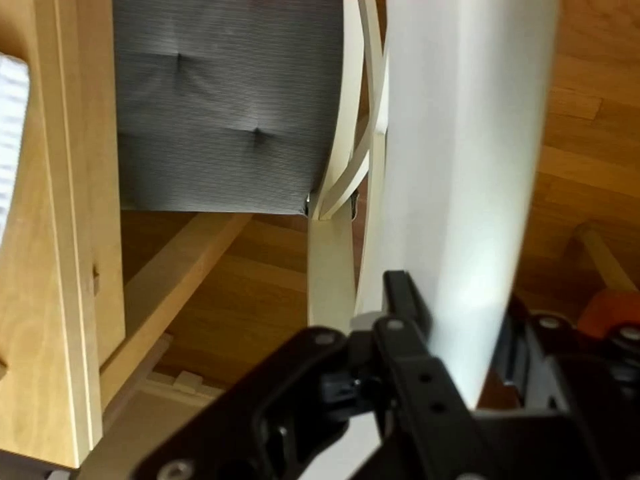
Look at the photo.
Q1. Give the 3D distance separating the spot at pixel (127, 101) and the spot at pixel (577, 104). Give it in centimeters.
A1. 83.6cm

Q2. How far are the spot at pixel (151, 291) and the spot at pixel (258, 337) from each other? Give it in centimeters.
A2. 78.8cm

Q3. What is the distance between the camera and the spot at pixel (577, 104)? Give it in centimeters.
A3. 95.7cm

